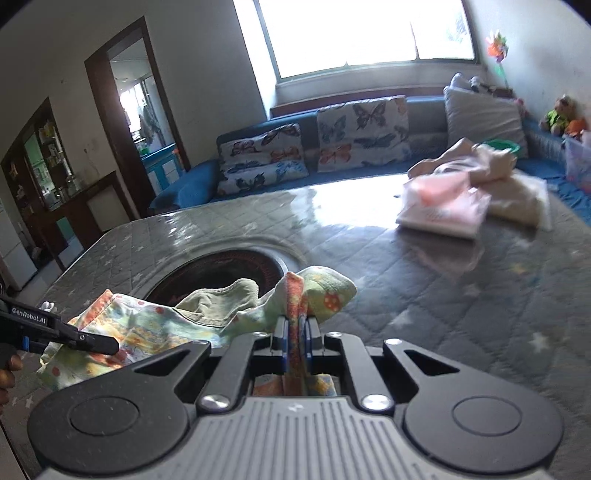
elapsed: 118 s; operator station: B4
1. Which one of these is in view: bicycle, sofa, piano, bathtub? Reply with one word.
Sofa
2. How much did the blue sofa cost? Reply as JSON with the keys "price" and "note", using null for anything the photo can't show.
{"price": null, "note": "The photo does not show what the sofa cost."}
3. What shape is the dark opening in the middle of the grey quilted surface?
Round
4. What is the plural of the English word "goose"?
Geese
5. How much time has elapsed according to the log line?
118 s
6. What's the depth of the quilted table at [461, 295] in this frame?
The quilted table at [461, 295] sits about 24.2 centimeters away.
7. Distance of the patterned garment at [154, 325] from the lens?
It's roughly 23.6 centimeters from the lens.
